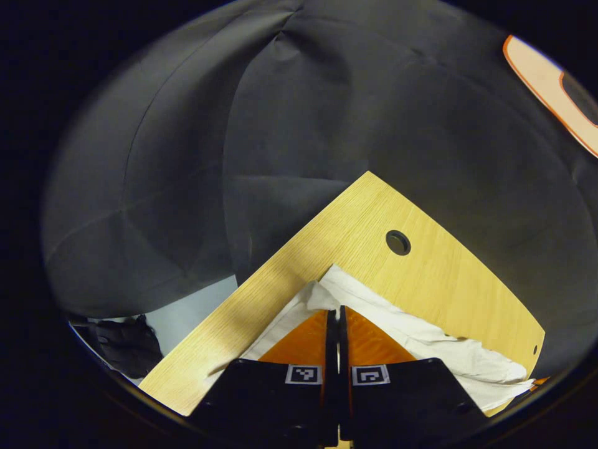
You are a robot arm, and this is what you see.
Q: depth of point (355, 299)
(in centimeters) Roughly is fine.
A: Its depth is about 23 centimeters.
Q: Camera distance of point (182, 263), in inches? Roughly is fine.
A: Somewhere near 21 inches.
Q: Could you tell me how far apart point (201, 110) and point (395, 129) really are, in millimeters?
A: Estimated: 323 millimeters.
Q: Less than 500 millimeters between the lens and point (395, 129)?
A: Yes
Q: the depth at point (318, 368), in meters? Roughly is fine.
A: I'd estimate 0.06 meters.
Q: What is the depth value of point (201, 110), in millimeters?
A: Maybe 228 millimeters.
